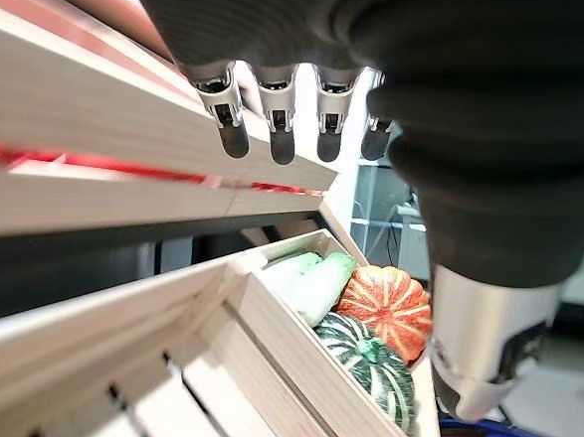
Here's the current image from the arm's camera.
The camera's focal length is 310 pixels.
Prompt: I'd like the distance from the camera to the spot at (29, 194). Answer in centimeters.
Response: 20.6 centimeters

Prompt: Is the spot at (123, 137) further away from the camera than the spot at (548, 170)?
Response: Yes

Prompt: I'm wondering how far the spot at (29, 194) is from the spot at (569, 168). Answer in centimeters.
Response: 26.4 centimeters

Prompt: Tell me if the spot at (183, 62) is beyond 20 centimeters from the camera.
Response: No

Prompt: depth of the spot at (526, 74)
Answer in centimeters.
Response: 4.5 centimeters

Prompt: Checking: how far is the spot at (569, 168) from my camera right now (centimeters)?
Response: 5.2 centimeters

Prompt: Depth estimate for the spot at (138, 79), please. Answer in centimeters.
Response: 23.1 centimeters

Prompt: Estimate how far the spot at (183, 62) lies from the spot at (138, 79) in the physical scene. Answer in centimeters.
Response: 18.1 centimeters

